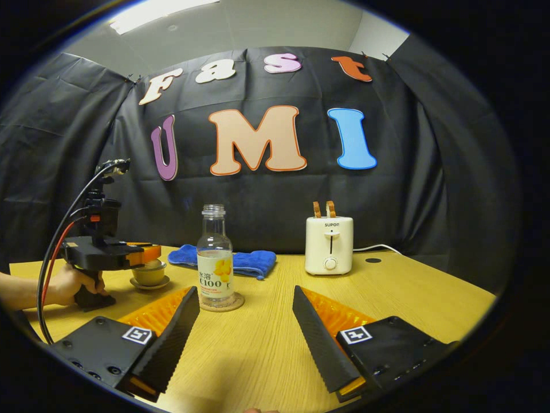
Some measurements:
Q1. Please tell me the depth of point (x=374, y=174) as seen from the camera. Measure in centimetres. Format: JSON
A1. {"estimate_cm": 70.8}

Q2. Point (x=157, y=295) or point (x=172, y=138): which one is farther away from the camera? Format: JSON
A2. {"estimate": "point (x=172, y=138)"}

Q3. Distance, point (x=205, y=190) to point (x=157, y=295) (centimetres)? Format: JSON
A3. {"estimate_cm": 56.2}

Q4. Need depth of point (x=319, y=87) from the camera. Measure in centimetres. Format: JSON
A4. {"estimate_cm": 74.1}

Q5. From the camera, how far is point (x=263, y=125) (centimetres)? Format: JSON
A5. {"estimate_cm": 75.9}

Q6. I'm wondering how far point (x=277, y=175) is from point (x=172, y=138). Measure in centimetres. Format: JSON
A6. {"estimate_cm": 60.6}

